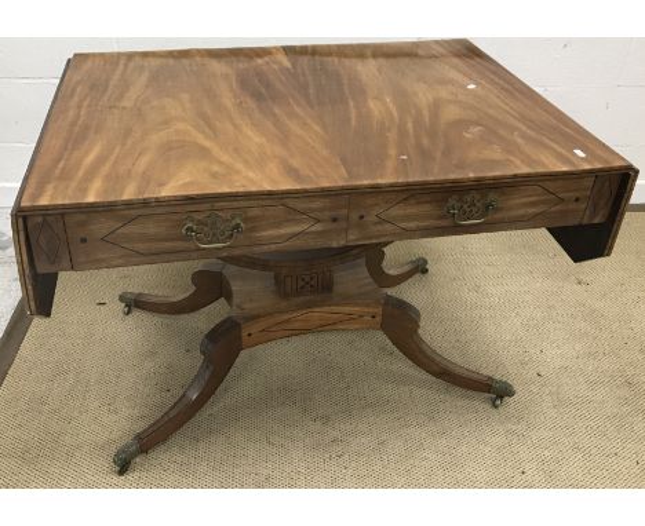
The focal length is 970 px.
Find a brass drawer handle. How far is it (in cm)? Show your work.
Location: (212, 230)
Endpoints: (182, 232), (243, 227)
Size in the image = √((243 - 182)² + (232 - 227)²) = 61 px
Actual size ≈ 9.3 cm
Depth = focal length × actual size / size in the image = 970 × 9.3 / 61 = 147.9 cm
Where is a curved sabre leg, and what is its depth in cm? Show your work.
Location: (193, 394)
Endpoints: (121, 474), (240, 329)
Size in the image = √((240 - 121)² + (474 - 329)²) = 188 px
Actual size ≈ 35.2 cm
Depth = focal length × actual size / size in the image = 970 × 35.2 / 188 = 181.6 cm
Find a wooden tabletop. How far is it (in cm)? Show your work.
Location: (295, 123)
Endpoints: (43, 131), (613, 152)
Size in the image = √((613 - 43)² + (152 - 131)²) = 570 px
Actual size ≈ 96.4 cm
Depth = focal length × actual size / size in the image = 970 × 96.4 / 570 = 164.0 cm
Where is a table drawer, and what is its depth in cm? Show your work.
Location: (203, 229)
Endpoints: (70, 240), (346, 218)
Size in the image = √((346 - 70)² + (240 - 218)²) = 277 px
Actual size ≈ 42.4 cm
Depth = focal length × actual size / size in the image = 970 × 42.4 / 277 = 148.5 cm
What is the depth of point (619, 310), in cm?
229.2
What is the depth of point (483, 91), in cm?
179.2
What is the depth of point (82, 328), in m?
2.160
